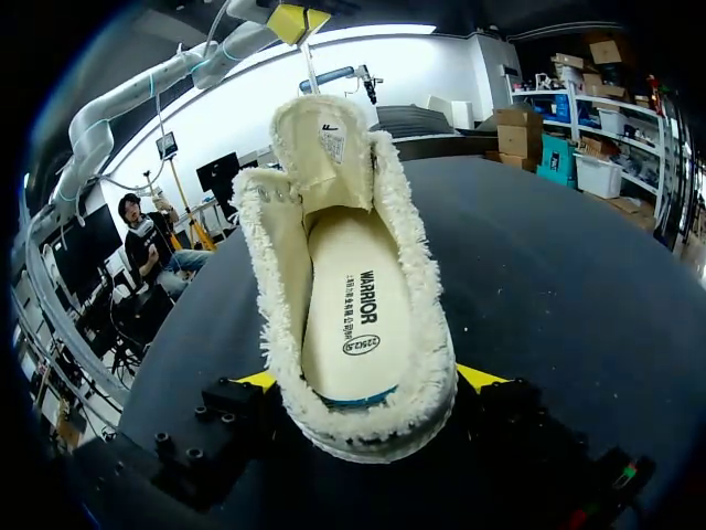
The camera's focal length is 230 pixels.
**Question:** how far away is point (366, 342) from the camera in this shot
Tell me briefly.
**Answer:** Point (366, 342) has a depth from the camera of 3.5 inches.

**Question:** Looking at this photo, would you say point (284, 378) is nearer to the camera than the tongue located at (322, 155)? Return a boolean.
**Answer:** True

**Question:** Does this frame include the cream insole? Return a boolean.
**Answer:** True

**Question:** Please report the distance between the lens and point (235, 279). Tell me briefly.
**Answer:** Along the camera's viewing axis, point (235, 279) is 9.0 inches out.

